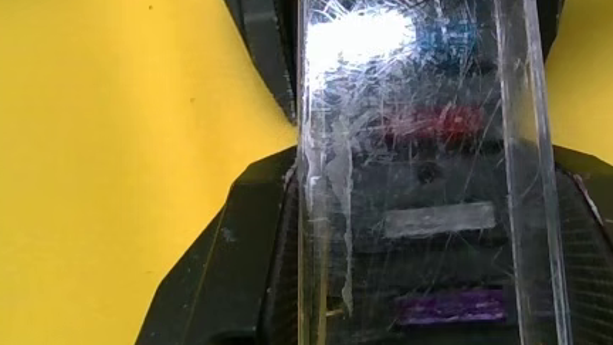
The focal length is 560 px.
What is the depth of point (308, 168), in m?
0.09
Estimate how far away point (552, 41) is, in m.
0.12
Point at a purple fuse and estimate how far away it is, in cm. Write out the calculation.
Location: (461, 305)
Edges: (398, 310), (504, 304)
Size in pixels = √((504 - 398)² + (310 - 304)²) = 106 px
Real size ≈ 1.6 cm
Depth = focal length × real size / size in pixels = 560 × 1.6 / 106 = 8.5 cm
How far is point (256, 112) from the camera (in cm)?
12.4
